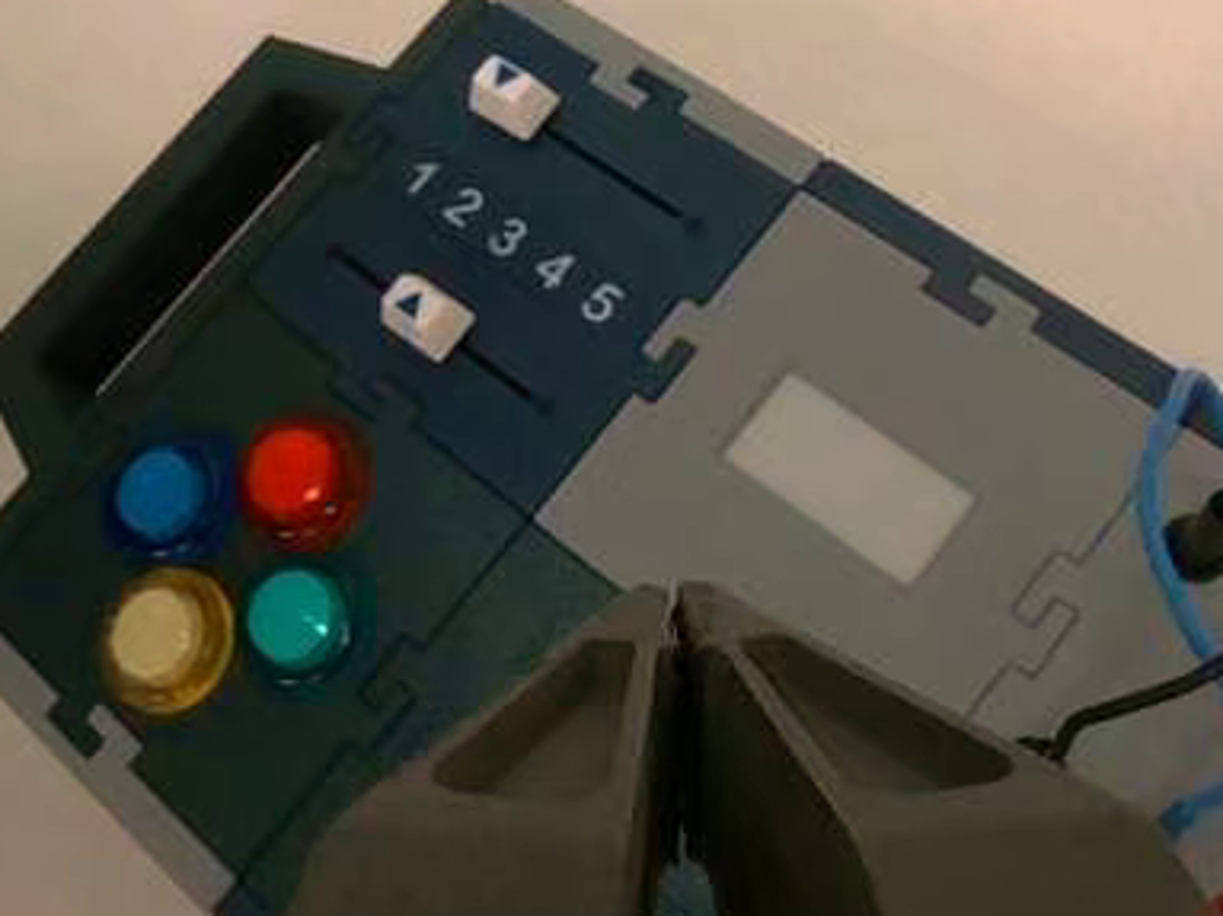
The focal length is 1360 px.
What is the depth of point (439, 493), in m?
0.311
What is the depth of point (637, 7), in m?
0.448
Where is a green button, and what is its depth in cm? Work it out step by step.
Position in the image: (301, 620)
Opposite edges: (275, 576), (321, 668)
Size in pixels = √((321 − 275)² + (668 − 576)²) = 103 px
Real size ≈ 2.3 cm
Distance from the camera = focal length × real size / size in pixels = 1360 × 2.3 / 103 = 30.4 cm
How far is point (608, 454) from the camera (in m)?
0.305
